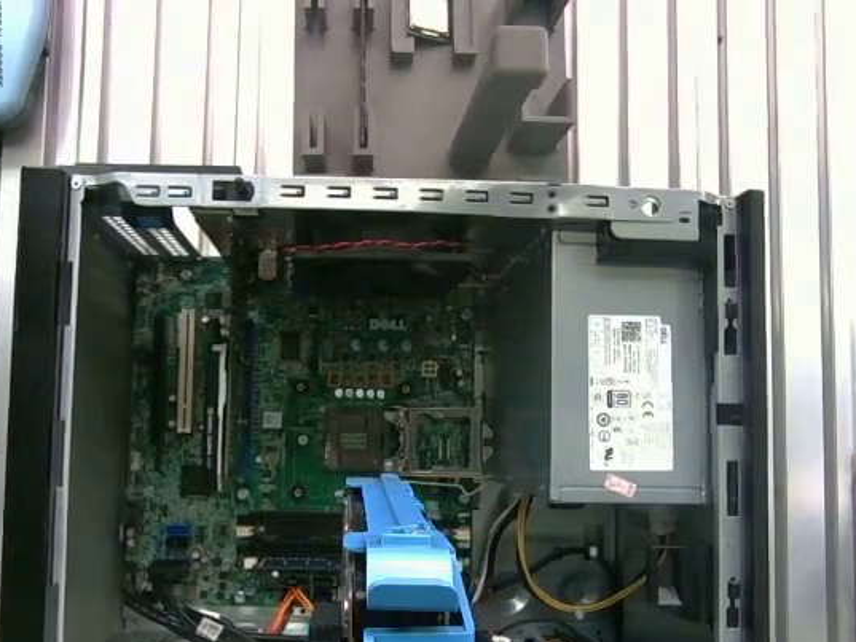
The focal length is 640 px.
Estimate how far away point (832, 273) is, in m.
0.49
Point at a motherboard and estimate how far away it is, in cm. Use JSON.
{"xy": [276, 391], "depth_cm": 45.0}
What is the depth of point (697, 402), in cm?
31.4
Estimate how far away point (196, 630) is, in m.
0.37
